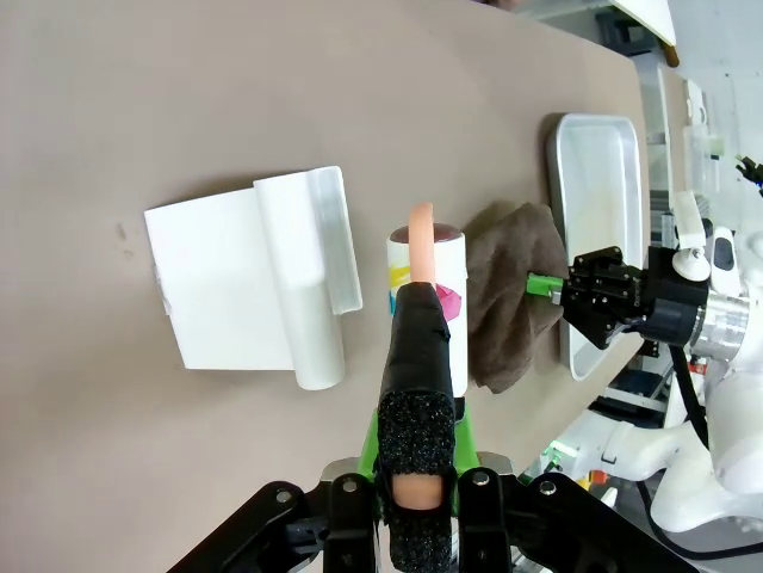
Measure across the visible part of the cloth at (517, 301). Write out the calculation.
Real span ~ 17.6 cm
Edges: (515, 208), (519, 379)
Apparent span = sqrt((519 - 515)**2 + (379 - 208)**2) = 171 px
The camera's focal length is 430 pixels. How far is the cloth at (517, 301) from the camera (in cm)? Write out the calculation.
Distance from the camera = focal length * real span / apparent span = 430 * 17.6 / 171 = 44.3 cm
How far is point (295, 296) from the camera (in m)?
0.20
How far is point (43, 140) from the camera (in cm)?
18.1
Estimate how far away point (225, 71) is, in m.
0.24
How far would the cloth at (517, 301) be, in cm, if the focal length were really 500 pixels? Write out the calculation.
Distance from the camera = focal length * real span / apparent span = 500 * 17.6 / 171 = 51.5 cm
